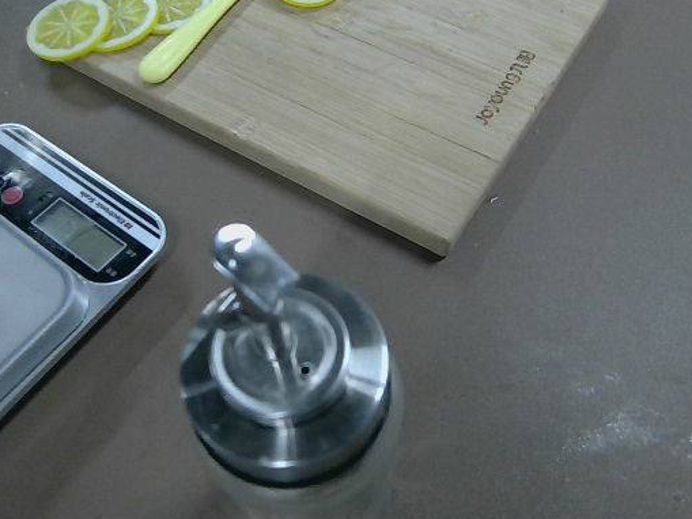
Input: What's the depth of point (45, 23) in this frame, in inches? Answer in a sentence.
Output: The distance from the camera to point (45, 23) is 17 inches.
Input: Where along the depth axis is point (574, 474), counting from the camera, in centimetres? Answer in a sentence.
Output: Point (574, 474) is at a depth of 29 centimetres.
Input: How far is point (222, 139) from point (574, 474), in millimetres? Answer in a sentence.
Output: Taking depth into account, point (222, 139) and point (574, 474) are 271 millimetres apart.
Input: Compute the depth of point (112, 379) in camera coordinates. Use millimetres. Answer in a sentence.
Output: The distance between the lens and point (112, 379) is 321 millimetres.
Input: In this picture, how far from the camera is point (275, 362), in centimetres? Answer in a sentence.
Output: The camera sees point (275, 362) at a depth of 14 centimetres.
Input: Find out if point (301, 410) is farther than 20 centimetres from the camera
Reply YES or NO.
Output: NO
